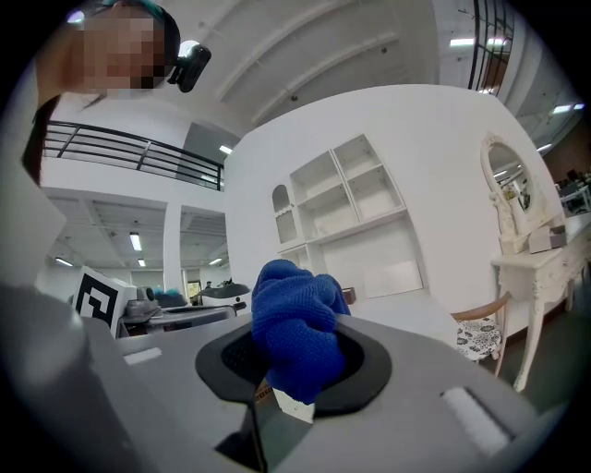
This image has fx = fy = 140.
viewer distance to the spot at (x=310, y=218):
47.7 inches
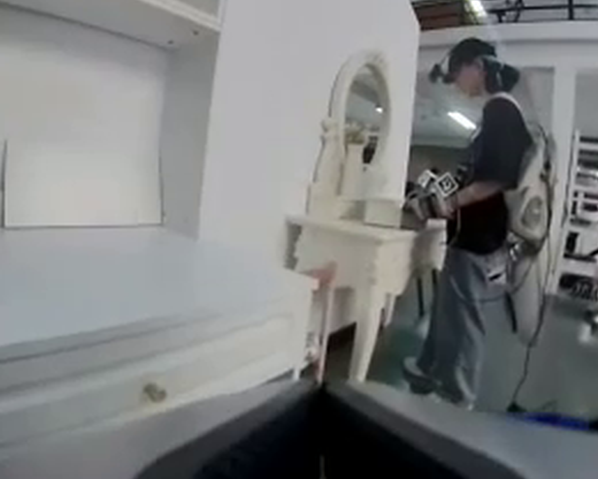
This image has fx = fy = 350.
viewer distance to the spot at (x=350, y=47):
59.5 inches
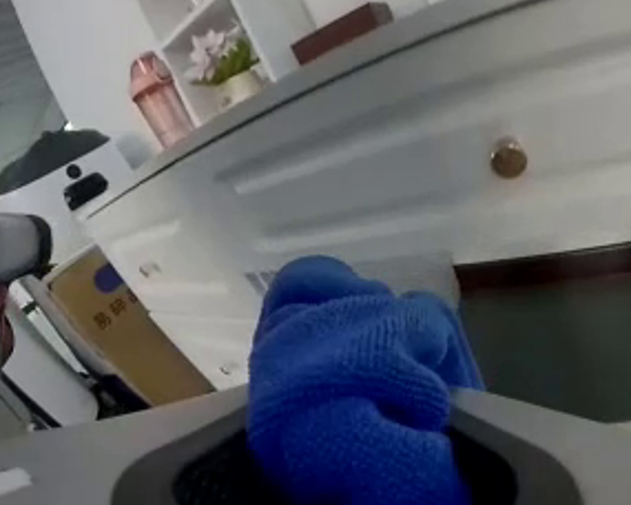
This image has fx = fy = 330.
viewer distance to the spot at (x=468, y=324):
35.4 inches
